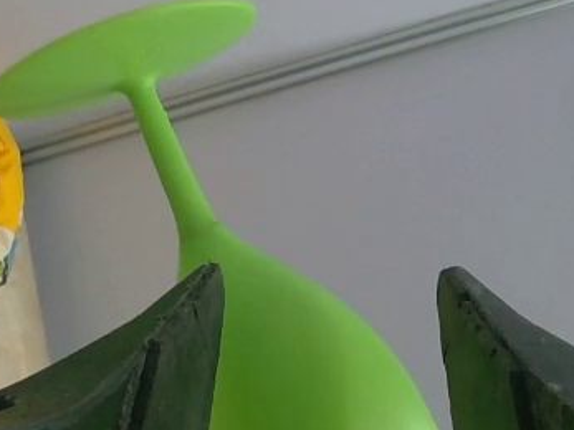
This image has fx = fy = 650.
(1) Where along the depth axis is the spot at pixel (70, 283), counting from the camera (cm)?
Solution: 99.2 cm
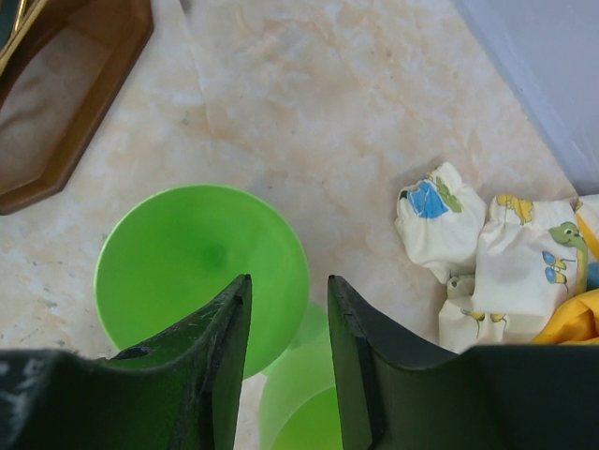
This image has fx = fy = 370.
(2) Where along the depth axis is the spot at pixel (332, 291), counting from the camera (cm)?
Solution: 12.7 cm
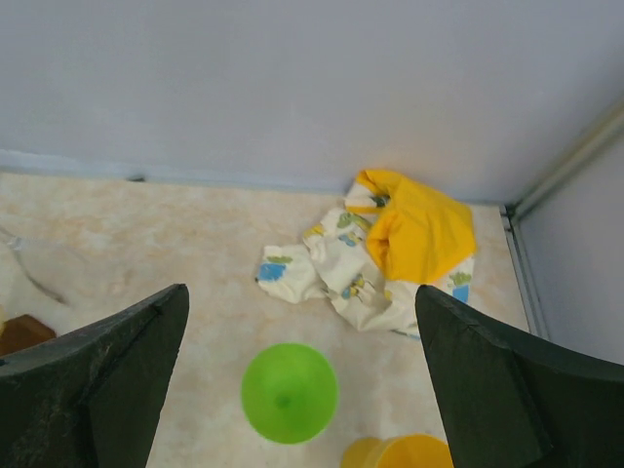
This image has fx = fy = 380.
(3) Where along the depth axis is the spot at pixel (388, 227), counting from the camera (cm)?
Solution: 49.1 cm
